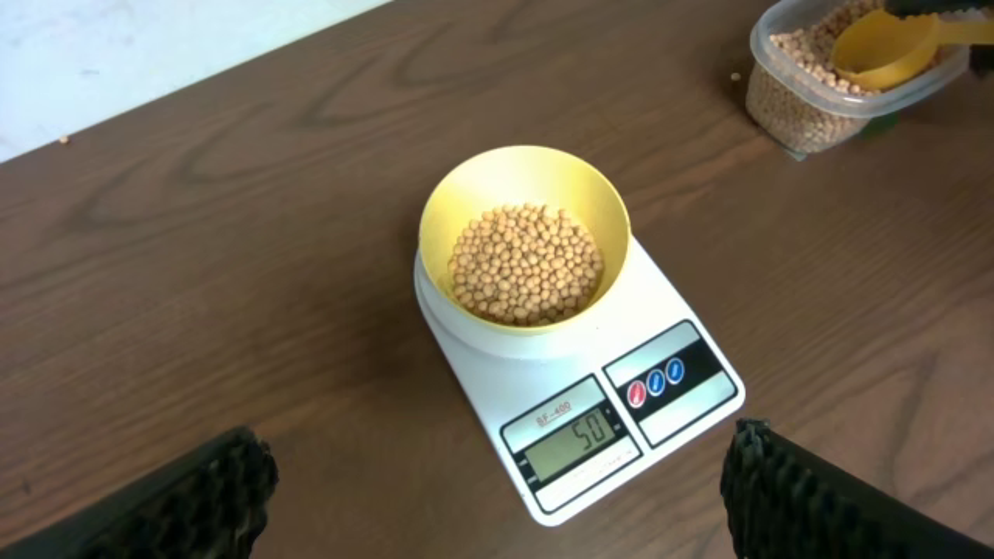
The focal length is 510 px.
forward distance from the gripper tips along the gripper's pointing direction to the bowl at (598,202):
22.6 cm
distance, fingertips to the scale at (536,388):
21.6 cm
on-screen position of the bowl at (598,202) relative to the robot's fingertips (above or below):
above
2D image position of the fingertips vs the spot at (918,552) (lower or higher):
higher
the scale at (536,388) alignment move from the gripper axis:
2.3 cm right, 12.3 cm down
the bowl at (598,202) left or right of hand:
right
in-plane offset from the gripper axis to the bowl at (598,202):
6.0 cm right, 2.1 cm down
